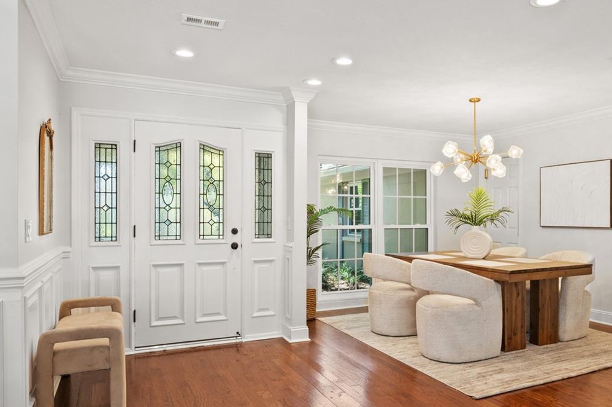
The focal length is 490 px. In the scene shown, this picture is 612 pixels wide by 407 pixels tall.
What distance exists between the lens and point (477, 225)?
527 cm

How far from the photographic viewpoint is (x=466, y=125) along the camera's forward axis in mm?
6448

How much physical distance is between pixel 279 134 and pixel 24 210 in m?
2.69

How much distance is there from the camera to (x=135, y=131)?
4.68m

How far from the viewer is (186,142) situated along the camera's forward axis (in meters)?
4.81

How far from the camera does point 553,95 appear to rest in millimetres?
4711

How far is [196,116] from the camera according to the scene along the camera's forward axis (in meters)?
4.85

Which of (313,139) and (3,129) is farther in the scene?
(313,139)

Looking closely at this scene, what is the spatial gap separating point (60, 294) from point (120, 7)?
2.36 metres

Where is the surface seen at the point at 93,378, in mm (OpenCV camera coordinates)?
(-1582, 1326, 3917)

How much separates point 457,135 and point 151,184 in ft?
14.5

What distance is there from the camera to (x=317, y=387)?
354 cm

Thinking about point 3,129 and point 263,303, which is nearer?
point 3,129

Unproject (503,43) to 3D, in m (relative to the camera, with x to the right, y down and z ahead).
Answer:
(1.40, -1.13, 3.37)

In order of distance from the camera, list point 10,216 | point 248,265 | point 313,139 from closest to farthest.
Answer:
point 10,216
point 248,265
point 313,139

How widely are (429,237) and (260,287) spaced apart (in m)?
3.02

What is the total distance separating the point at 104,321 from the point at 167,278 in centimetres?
139

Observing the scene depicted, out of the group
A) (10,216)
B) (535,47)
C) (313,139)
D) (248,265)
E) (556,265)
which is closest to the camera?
(10,216)

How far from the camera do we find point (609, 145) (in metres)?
5.15

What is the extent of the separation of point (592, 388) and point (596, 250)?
256 centimetres

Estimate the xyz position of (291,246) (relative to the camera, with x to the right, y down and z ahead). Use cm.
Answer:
(-13, 44, 497)

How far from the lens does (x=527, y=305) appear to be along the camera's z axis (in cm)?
445

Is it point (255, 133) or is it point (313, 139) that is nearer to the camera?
point (255, 133)
